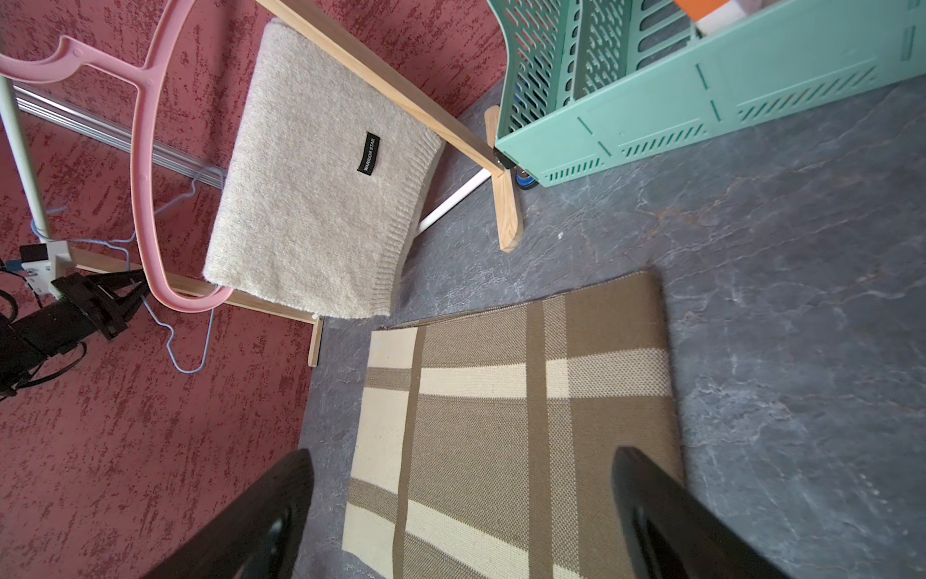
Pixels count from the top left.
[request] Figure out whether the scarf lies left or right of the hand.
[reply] Right.
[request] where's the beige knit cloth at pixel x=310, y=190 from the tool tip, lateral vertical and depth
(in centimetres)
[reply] 17.9 cm left, 0.7 cm up and 33.2 cm forward.
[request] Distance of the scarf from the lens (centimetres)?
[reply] Approximately 30.5 cm.
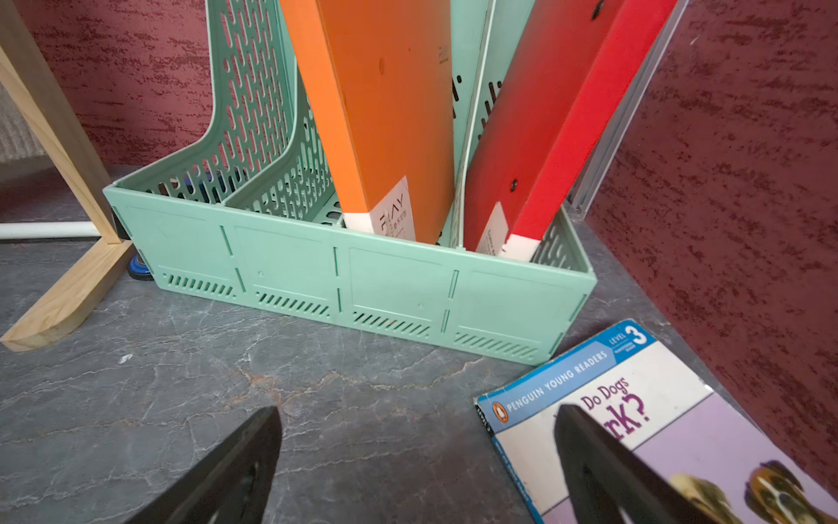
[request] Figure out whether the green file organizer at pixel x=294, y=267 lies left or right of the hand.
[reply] Left.
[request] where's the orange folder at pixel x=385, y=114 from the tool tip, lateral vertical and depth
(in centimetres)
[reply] 2.0 cm left, 8.0 cm up and 14.4 cm forward.
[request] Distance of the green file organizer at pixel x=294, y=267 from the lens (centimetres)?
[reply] Approximately 21.0 cm.
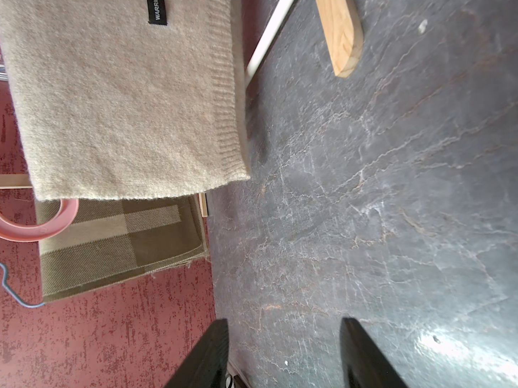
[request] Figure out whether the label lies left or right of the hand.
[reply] Left.
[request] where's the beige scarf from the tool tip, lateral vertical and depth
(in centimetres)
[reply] 17.7 cm left, 6.1 cm up and 21.3 cm forward.
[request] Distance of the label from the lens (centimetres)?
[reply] Approximately 26.1 cm.
